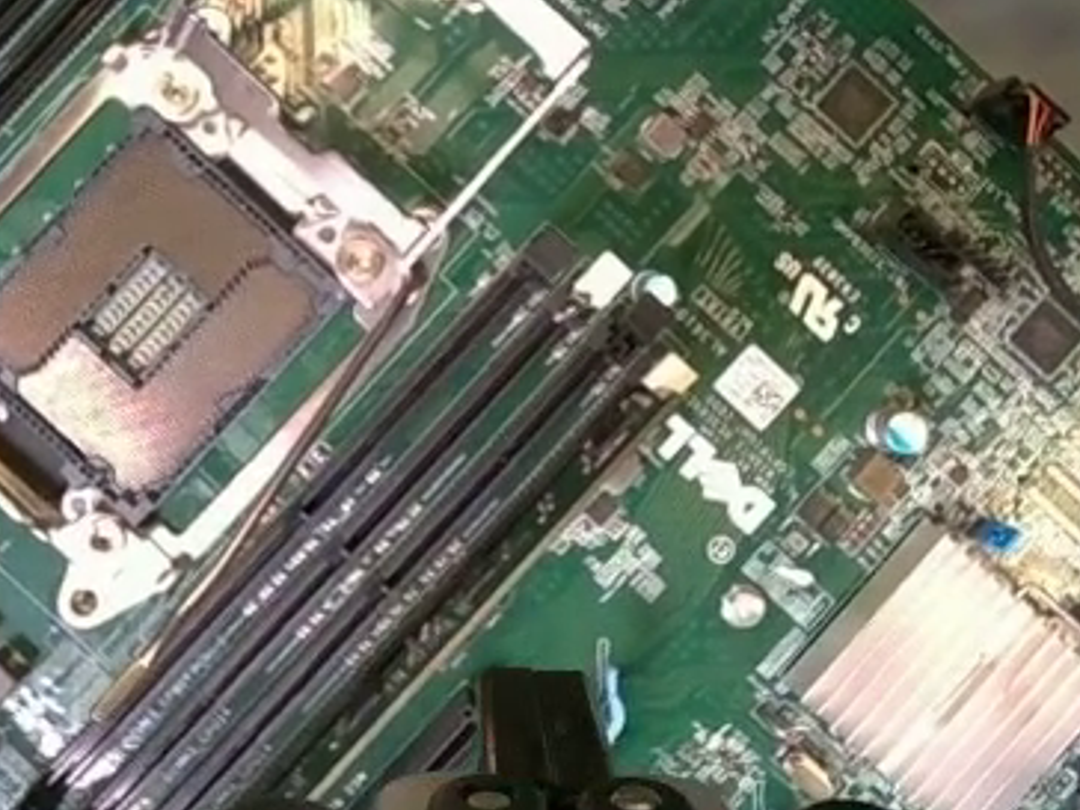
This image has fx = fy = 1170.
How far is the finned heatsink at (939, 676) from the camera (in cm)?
22.5
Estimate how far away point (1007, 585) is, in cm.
21.8
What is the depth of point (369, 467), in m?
0.22
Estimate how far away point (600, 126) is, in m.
0.22
